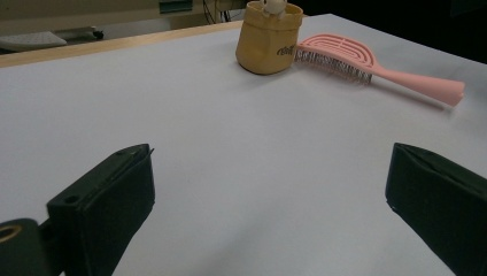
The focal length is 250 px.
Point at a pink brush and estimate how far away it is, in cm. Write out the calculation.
Pixel: (333, 52)
Edges: (302, 42), (460, 98)
Size in the image = √((460 − 302)² + (98 − 42)²) = 168 px
True size ≈ 21.0 cm
Depth = focal length × true size / size in the image = 250 × 21.0 / 168 = 31.2 cm
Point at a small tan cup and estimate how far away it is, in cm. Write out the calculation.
Pixel: (268, 39)
Edges: (260, 74), (273, 15)
Size in the image = √((273 − 260)² + (74 − 15)²) = 60 px
True size ≈ 7.2 cm
Depth = focal length × true size / size in the image = 250 × 7.2 / 60 = 30.0 cm
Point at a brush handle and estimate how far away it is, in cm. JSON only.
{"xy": [441, 89], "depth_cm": 30.8}
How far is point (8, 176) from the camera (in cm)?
17.7
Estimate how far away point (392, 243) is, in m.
0.168
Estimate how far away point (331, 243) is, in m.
0.164
